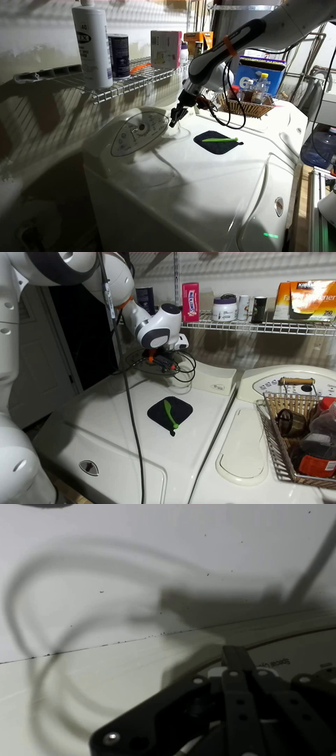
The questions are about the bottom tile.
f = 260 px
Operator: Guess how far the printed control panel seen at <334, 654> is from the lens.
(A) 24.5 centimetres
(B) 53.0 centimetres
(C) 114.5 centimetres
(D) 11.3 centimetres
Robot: (A) 24.5 centimetres
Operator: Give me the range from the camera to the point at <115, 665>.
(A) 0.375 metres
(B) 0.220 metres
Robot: (B) 0.220 metres
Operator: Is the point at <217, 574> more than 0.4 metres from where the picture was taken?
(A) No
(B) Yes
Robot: (A) No
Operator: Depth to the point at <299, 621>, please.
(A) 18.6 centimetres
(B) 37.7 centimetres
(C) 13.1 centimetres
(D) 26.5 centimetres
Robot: (D) 26.5 centimetres
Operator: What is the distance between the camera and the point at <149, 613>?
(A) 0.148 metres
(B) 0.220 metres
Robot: (B) 0.220 metres
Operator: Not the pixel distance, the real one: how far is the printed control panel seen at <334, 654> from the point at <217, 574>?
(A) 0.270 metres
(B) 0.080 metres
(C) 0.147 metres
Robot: (C) 0.147 metres
